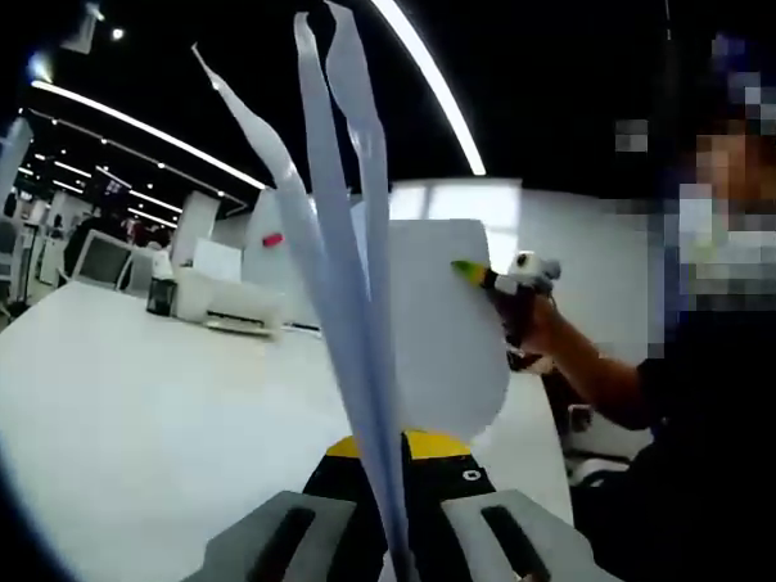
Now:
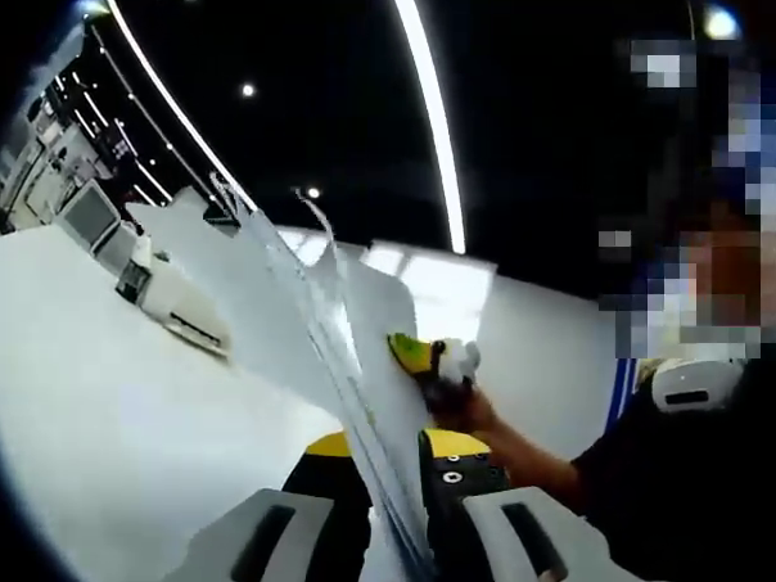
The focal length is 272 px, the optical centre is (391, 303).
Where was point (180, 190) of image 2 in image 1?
[186, 199]
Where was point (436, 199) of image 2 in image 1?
[442, 128]
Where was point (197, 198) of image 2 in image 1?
[206, 199]
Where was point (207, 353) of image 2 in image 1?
[253, 337]
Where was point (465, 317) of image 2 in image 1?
[501, 236]
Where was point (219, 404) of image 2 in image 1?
[269, 383]
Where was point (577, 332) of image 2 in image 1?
[616, 235]
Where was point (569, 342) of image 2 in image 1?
[610, 246]
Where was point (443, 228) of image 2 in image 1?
[459, 155]
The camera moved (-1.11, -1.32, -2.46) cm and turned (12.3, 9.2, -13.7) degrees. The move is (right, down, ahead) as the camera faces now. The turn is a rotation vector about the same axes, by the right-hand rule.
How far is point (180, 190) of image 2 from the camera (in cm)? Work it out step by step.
Match in image 1: (186, 199)
Lens distortion: too large to triangulate
Depth: about 414.5 cm
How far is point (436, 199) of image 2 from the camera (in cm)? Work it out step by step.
Match in image 1: (442, 128)
Lens distortion: too large to triangulate
Depth: about 291.5 cm
